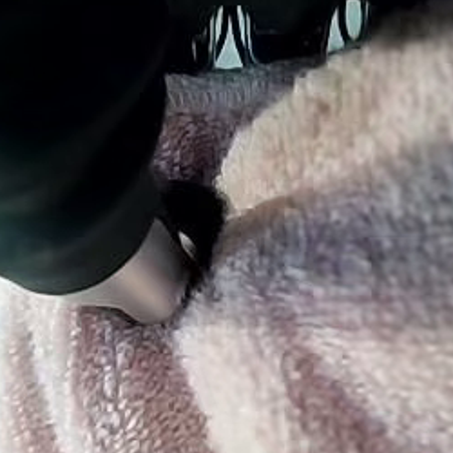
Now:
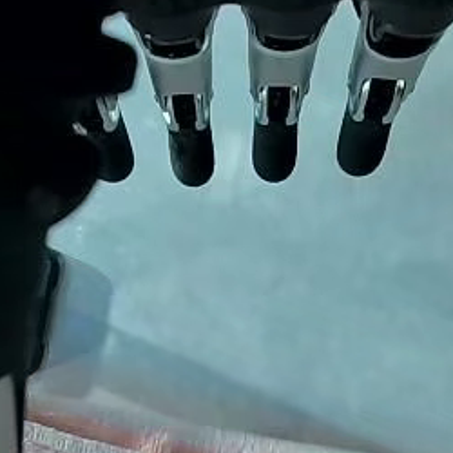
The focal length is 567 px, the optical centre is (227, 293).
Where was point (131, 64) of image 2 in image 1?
on the gripper
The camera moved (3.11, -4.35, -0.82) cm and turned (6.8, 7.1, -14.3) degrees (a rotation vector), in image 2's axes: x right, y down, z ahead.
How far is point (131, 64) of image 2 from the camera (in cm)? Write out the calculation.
Same point in image 1: it moves with the camera, so can't triangulate
Depth: about 7.5 cm
